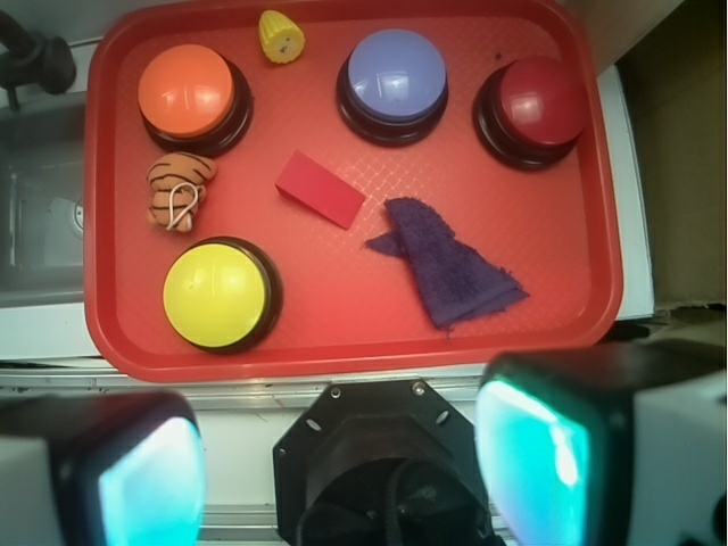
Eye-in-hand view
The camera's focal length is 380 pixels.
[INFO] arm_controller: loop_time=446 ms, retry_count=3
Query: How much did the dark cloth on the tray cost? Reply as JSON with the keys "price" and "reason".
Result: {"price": null, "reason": "The photo doesn't show what the cloth cost."}
Query: Is the purple button at [395, 79] out past 0.14 metres from the camera? Return a boolean.
Result: true
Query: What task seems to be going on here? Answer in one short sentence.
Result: A gripper seems to be positioned over a tray of objects, perhaps to press a button or pick something up, but the exact task isn't clear.
Query: Could you estimate how far the rag at [447, 261] is from the camera? Use metres. No need to be exact. Leave out the unit.
Result: 0.29
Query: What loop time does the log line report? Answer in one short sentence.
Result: The log line reports a loop time of 446 ms.
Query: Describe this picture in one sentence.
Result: A red tray holds four round push buttons in different colours, a red block, a dark purple cloth, a small yellow toy and a brown striped toy, with a gripper at the bottom of the view.
Query: Give an estimate of the distance between the purple button at [395, 79] and the rag at [447, 261]. Use metres. No need to be exact. Leave out the unit.
Result: 0.14
